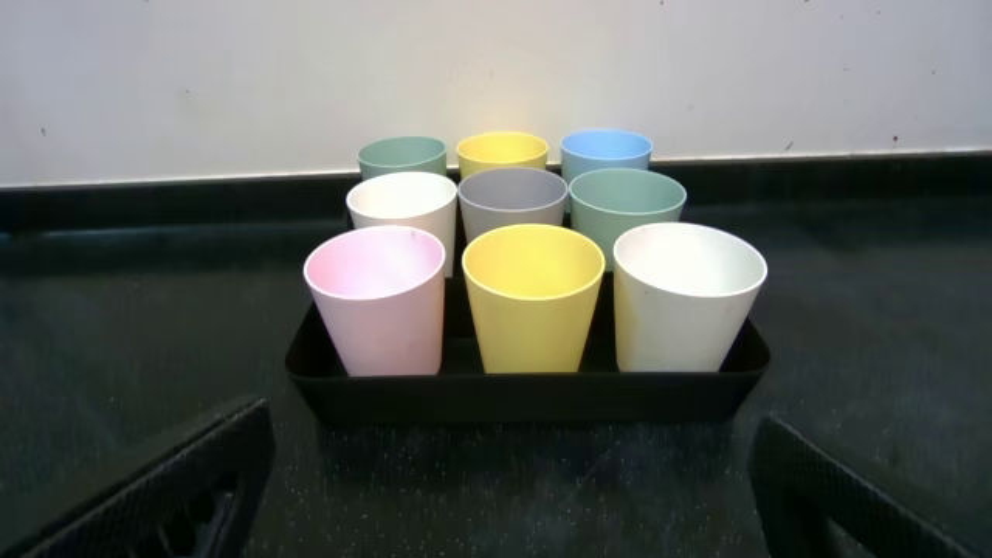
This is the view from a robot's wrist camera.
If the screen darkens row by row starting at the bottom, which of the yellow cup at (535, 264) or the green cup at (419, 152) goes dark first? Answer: The yellow cup.
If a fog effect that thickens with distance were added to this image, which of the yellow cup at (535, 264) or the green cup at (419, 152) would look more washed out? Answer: The green cup.
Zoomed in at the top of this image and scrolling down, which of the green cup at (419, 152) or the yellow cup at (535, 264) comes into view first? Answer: The green cup.
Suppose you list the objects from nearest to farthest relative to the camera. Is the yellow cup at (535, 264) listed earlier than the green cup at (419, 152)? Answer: Yes.
